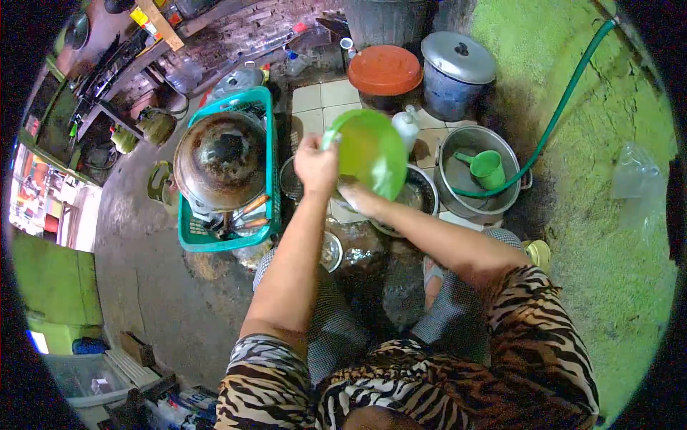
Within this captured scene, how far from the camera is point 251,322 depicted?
0.924ft

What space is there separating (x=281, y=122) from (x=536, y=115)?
1155 mm

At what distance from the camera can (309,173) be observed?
14.52 inches

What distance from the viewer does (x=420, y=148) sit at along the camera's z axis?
0.933 metres

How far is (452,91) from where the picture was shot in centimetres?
73.0

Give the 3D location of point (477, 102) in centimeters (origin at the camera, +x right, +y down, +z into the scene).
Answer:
(53.8, -44.7, 72.5)

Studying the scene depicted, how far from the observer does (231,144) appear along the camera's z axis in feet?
2.018

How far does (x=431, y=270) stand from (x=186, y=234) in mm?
904

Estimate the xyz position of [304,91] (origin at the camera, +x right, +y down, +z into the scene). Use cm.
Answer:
(-23.7, -64.2, 105.6)

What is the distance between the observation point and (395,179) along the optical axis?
1.733 ft

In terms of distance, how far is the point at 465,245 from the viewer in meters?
0.323

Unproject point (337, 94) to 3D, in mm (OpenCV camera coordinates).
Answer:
(-56, -608, 1046)

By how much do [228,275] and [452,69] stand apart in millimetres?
1270

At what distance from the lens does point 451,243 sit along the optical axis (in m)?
0.335

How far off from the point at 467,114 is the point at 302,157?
0.808 m

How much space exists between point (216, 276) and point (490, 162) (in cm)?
127.0

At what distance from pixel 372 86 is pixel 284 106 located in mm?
498

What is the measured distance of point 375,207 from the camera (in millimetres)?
390
